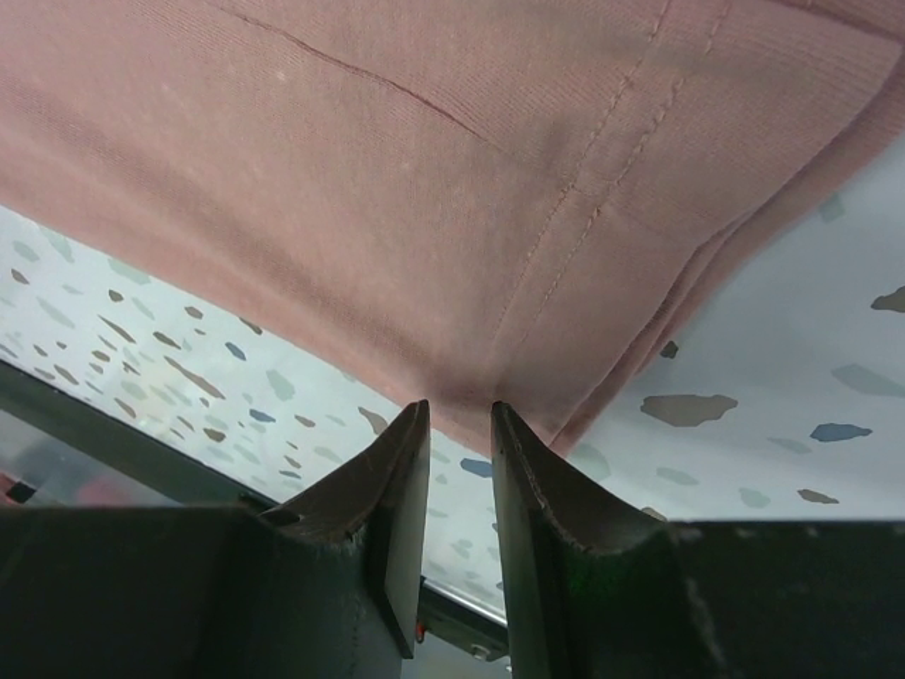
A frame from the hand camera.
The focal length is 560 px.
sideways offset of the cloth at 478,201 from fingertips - Right 4 mm
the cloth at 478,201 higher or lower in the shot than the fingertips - Higher
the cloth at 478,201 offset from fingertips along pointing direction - 9 mm
